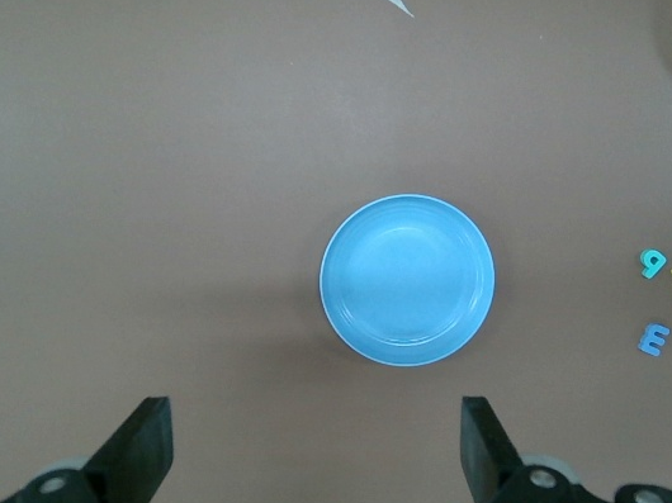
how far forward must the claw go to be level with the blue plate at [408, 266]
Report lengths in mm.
approx. 405 millimetres
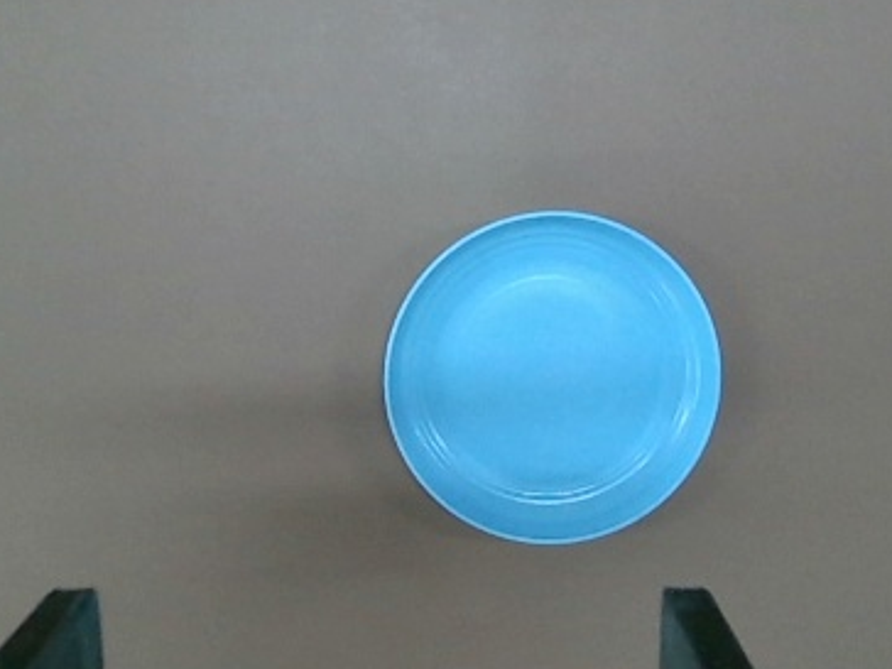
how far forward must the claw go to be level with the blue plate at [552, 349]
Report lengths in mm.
approx. 406 millimetres
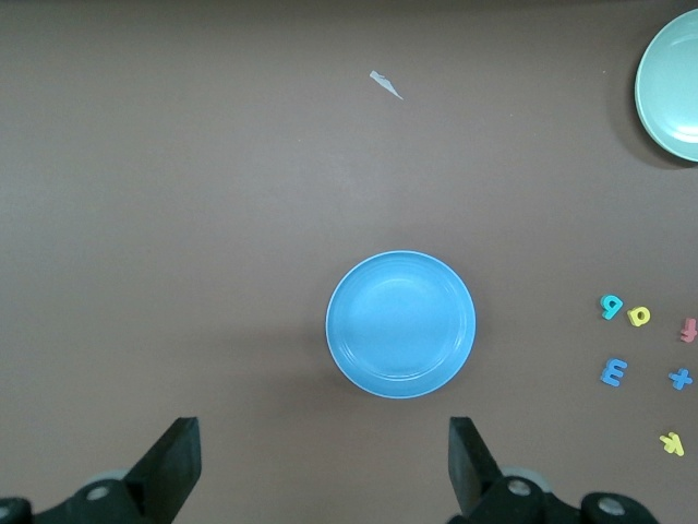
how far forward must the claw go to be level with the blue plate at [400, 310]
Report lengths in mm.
approx. 406 millimetres
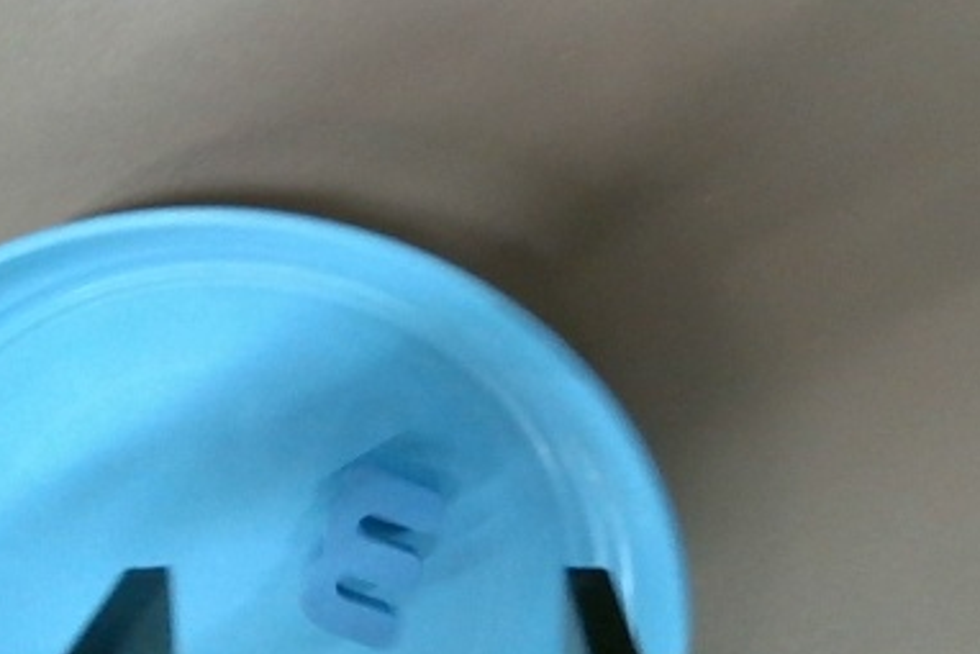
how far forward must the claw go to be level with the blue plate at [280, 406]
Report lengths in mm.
approx. 48 millimetres
